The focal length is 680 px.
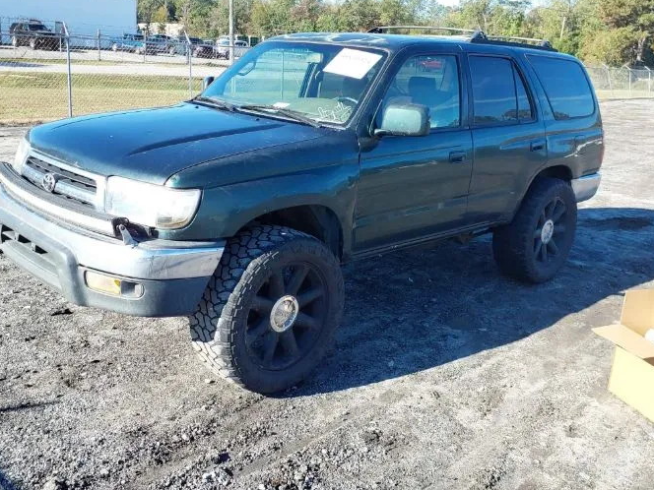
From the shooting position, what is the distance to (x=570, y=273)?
6.27 metres

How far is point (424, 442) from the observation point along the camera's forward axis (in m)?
3.44

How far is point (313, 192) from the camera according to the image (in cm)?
375

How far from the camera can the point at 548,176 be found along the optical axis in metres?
5.84

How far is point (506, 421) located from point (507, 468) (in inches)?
17.7

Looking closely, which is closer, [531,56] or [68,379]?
[68,379]

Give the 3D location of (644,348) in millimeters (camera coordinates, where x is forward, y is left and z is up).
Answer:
(3852, -1767, -577)

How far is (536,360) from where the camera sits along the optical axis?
176 inches

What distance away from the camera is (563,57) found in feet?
19.4

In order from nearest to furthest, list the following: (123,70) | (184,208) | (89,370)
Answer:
1. (184,208)
2. (89,370)
3. (123,70)

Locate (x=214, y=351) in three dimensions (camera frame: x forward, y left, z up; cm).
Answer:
(348, 57, -54)

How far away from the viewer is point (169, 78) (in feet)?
77.9

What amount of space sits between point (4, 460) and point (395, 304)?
9.66ft

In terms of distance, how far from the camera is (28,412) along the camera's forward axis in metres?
3.37

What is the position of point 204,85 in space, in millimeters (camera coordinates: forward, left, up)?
(5489, 991, 1294)

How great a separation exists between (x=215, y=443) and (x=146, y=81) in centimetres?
2163

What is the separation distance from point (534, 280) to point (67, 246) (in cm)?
385

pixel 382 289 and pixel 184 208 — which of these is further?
pixel 382 289

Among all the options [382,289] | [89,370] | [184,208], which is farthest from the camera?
[382,289]

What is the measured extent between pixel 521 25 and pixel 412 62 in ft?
189

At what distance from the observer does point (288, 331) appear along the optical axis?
378 centimetres

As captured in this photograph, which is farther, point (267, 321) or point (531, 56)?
point (531, 56)

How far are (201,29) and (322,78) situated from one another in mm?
77866
